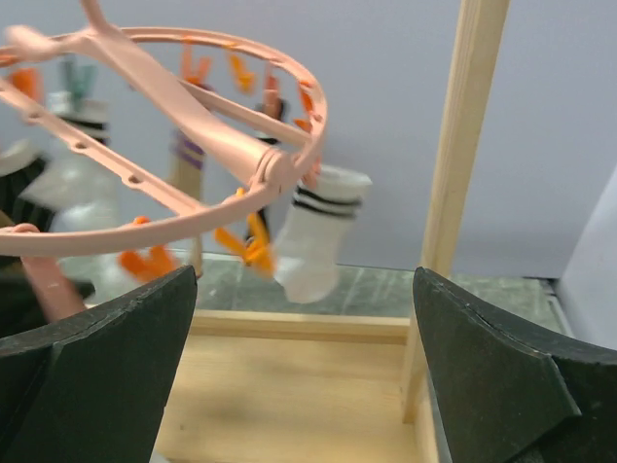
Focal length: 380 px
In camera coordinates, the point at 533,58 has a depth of 49.0 centimeters.
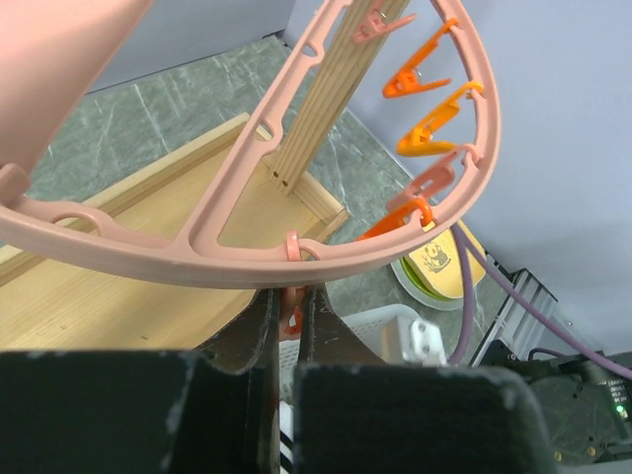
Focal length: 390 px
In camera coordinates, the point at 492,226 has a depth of 77.4 centimeters.
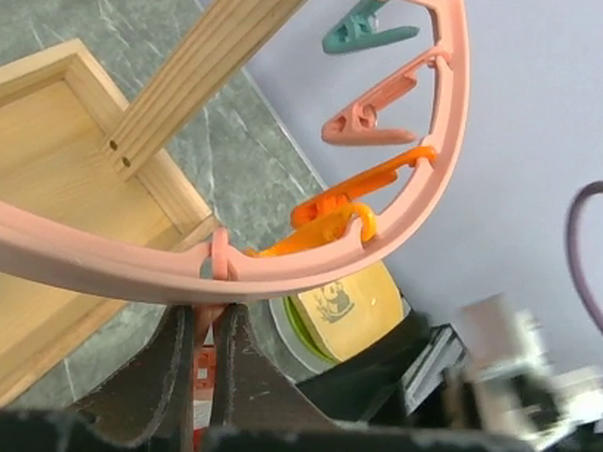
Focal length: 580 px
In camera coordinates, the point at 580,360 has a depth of 76.6 centimeters.
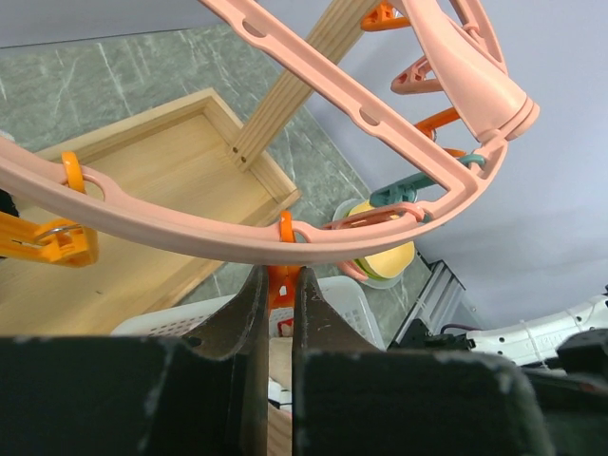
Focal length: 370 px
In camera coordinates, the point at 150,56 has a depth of 63.2 centimeters.
